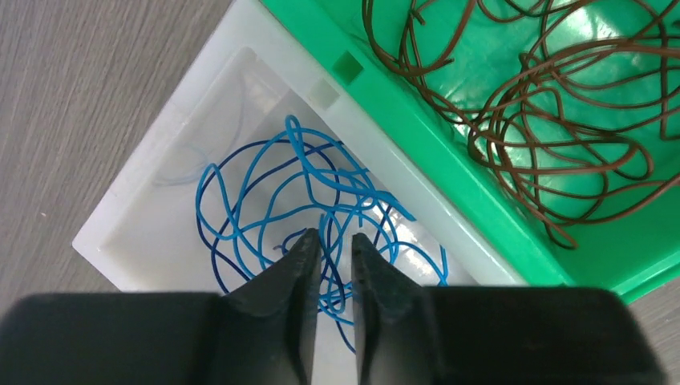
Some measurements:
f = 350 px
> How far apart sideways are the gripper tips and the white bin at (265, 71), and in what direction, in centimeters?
2.0 centimeters to the left
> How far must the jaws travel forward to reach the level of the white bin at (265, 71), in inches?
0.6 inches
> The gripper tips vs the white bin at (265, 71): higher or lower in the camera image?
lower
